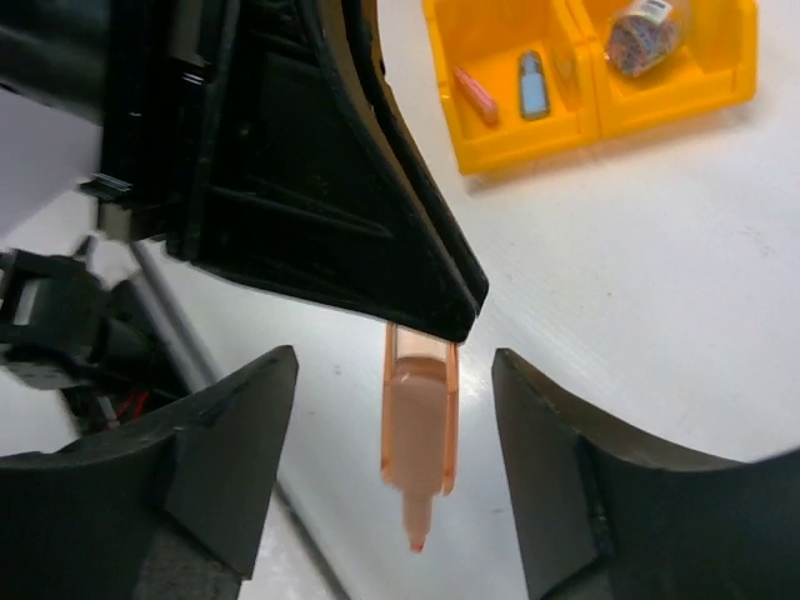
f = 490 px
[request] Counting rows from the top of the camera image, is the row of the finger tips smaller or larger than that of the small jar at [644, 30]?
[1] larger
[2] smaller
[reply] [1] larger
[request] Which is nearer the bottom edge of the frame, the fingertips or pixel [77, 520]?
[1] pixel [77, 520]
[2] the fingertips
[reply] [1] pixel [77, 520]
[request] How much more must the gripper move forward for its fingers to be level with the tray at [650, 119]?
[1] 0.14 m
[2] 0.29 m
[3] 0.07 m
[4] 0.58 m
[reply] [2] 0.29 m
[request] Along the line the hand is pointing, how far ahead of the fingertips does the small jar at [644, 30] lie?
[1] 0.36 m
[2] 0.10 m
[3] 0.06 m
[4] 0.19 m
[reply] [1] 0.36 m
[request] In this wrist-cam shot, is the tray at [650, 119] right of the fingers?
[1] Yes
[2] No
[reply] [1] Yes
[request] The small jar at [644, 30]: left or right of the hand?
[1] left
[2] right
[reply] [2] right
